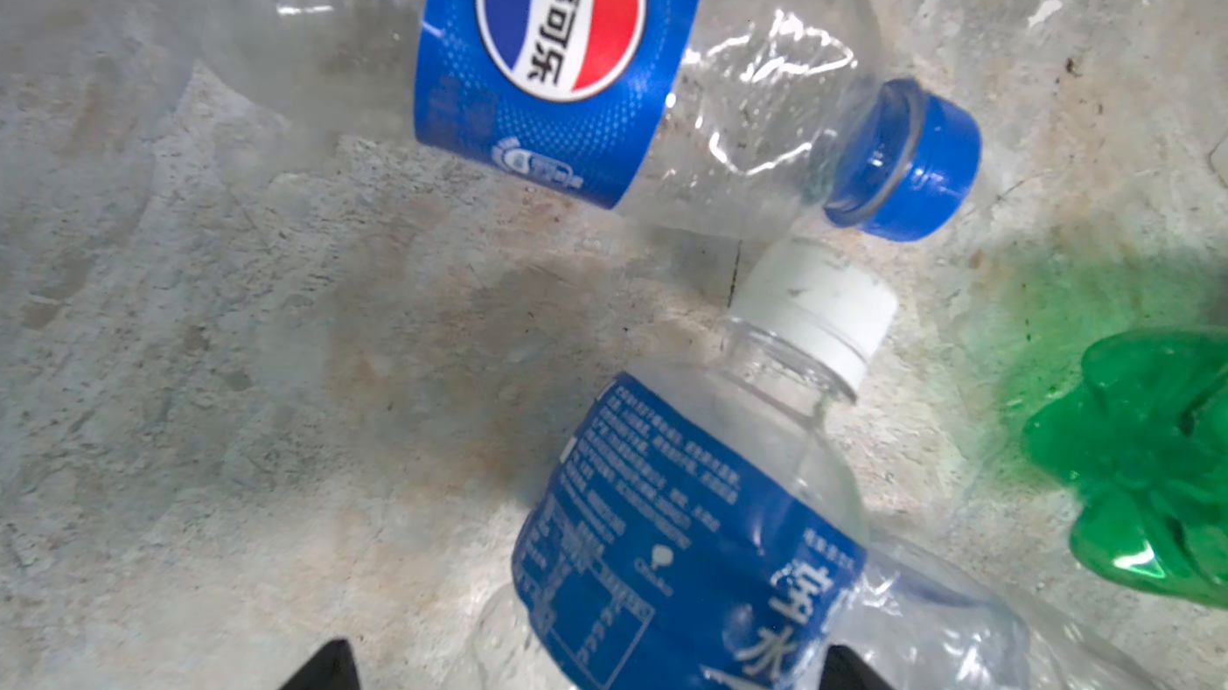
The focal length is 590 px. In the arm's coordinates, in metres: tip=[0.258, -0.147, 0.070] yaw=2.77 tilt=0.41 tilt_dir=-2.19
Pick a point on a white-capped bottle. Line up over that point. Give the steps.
White-capped bottle: pixel (687, 564)
Spot straight below the gripper: (575, 643)
Offset right in the picture ≈ 0.018 m
Offset up in the picture ≈ 0.014 m
Picture right, in the arm's axes = (cos(yaw), sin(yaw)) = (cos(2.77), sin(2.77)) = (-0.932, 0.363)
Picture up, in the arm's axes = (-sin(yaw), cos(yaw)) = (-0.363, -0.932)
Move = offset right × picture right + offset up × picture up = 0.018 × (-0.932, 0.363) + 0.014 × (-0.363, -0.932) = (-0.022, -0.007) m
Target = tip + move = (0.258, -0.147) + (-0.022, -0.007) = (0.236, -0.154) m
Distance to move = √((-0.022)² + (-0.007)²) = 0.023 m
Already lined up (within 0.02 m)? 0.023 ≥ 0.02, so no
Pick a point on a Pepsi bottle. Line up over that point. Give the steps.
Pepsi bottle: pixel (557, 9)
Spot straight below the gripper: (575, 643)
Offset right in the picture ≈ -0.003 m
Offset up in the picture ≈ 0.098 m
Picture right, in the arm's axes = (cos(yaw), sin(yaw)) = (cos(2.77), sin(2.77)) = (-0.932, 0.363)
Picture up, in the arm's axes = (-sin(yaw), cos(yaw)) = (-0.363, -0.932)
Move = offset right × picture right + offset up × picture up = -0.003 × (-0.932, 0.363) + 0.098 × (-0.363, -0.932) = (-0.033, -0.092) m
Target = tip + move = (0.258, -0.147) + (-0.033, -0.092) = (0.225, -0.239) m
Distance to move = √((-0.033)² + (-0.092)²) = 0.098 m
Already lined up (within 0.02 m)? 0.098 ≥ 0.02, so no
